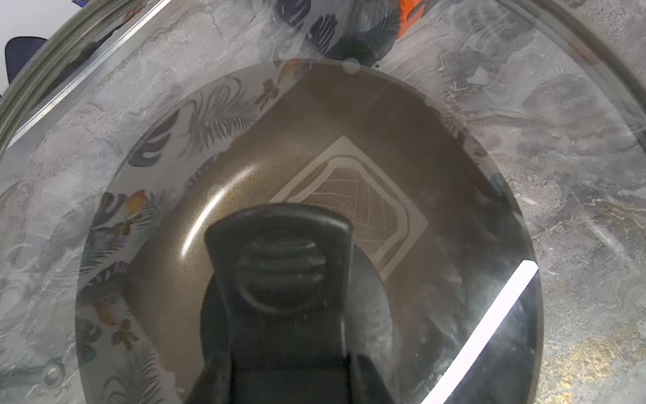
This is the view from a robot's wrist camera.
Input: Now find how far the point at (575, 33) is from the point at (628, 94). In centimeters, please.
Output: I'd say 2.9cm.
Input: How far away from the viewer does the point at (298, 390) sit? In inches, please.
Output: Around 3.3in.
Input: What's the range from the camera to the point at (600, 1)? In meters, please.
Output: About 0.370m from the camera.
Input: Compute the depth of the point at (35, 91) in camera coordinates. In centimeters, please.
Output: Close to 13.7cm.
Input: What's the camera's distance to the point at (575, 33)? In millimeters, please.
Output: 140mm from the camera.
